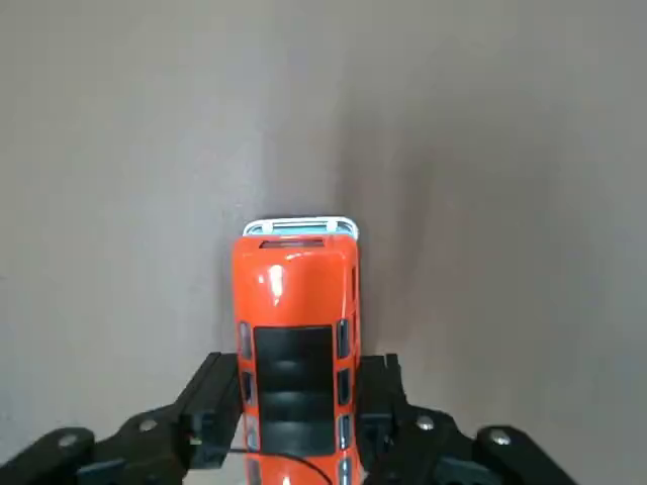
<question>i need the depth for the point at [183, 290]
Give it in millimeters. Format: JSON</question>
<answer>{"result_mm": 186}</answer>
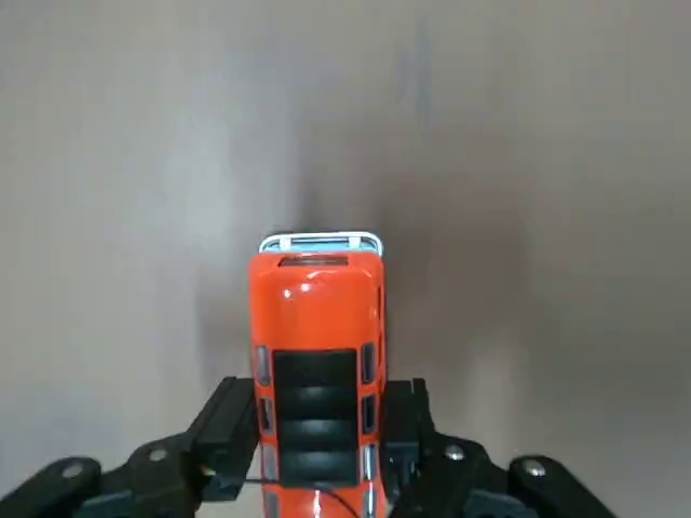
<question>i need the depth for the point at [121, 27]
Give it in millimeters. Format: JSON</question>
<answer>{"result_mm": 160}</answer>
